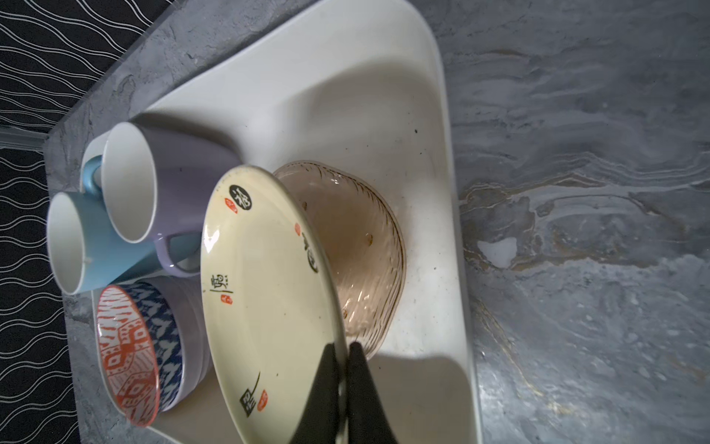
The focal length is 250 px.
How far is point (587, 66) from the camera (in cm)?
13.3
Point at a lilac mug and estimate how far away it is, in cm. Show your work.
Position in the image: (164, 168)
Opposite edges: (135, 242), (177, 132)
Apparent size = sqrt((177 - 135)^2 + (242 - 132)^2) = 118 px
True size: about 8.8 cm
Distance = focal length * true size / apparent size = 250 * 8.8 / 118 = 18.6 cm
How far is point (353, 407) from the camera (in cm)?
6.4
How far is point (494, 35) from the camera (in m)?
0.152
